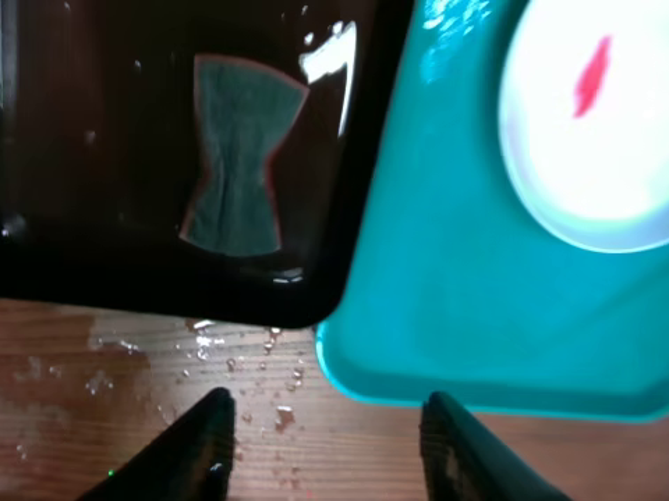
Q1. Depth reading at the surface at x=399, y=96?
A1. around 24.2 centimetres

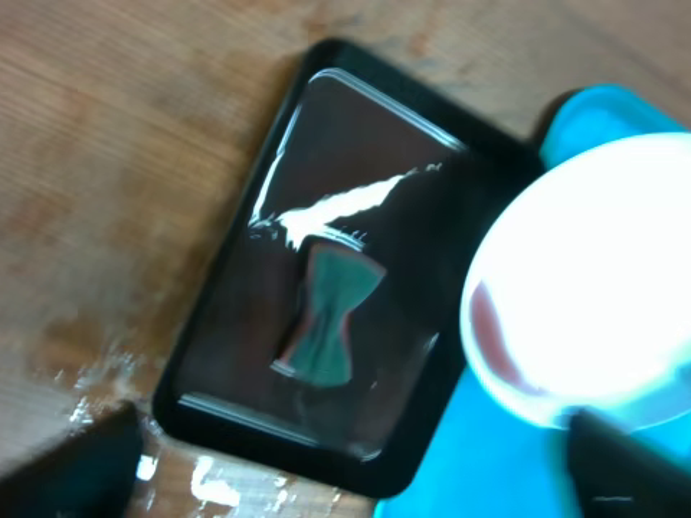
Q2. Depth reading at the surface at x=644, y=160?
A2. around 24.3 centimetres

